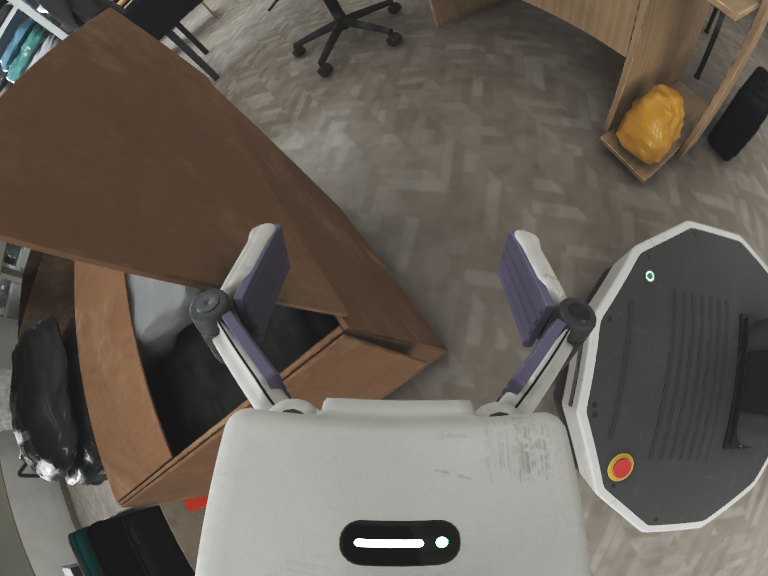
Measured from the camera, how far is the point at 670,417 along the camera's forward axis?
324mm

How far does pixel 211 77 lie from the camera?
55.22 inches

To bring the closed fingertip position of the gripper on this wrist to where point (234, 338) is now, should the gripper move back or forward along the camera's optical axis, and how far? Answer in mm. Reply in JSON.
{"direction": "back", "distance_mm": 51}

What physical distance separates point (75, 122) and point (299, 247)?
0.546 ft

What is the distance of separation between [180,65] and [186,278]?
1.343 feet

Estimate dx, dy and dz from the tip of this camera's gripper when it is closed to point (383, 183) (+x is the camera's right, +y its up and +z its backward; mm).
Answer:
(-6, 281, -738)

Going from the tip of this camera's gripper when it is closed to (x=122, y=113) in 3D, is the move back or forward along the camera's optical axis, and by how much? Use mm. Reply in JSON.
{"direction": "back", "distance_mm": 19}

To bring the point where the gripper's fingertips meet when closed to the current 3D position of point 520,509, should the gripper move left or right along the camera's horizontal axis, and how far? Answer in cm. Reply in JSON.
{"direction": "right", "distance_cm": 1.9}

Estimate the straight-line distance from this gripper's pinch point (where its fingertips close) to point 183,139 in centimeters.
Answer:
16.5

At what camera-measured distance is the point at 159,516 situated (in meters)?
0.42

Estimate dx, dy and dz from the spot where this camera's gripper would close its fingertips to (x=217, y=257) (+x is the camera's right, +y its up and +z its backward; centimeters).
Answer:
(-7.6, -0.5, 1.1)

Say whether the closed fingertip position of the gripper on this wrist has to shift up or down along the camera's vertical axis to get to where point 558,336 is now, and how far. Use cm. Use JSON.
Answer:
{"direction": "down", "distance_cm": 3.4}

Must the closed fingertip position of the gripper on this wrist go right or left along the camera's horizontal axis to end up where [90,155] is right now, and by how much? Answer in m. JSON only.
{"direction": "left", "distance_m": 0.122}

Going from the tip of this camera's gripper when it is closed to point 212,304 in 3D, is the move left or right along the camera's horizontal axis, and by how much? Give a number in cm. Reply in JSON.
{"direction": "left", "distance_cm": 5.9}

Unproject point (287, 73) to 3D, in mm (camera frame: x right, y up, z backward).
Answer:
(-446, 990, -1188)

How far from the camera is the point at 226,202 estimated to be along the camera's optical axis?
0.546ft

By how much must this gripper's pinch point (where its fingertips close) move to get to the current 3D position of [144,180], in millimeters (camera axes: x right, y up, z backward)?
(-110, 30, 28)

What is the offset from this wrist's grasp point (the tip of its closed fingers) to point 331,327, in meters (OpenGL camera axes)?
(-0.058, -0.058, -0.185)

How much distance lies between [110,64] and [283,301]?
228mm

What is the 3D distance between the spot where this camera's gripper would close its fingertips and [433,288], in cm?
63.7
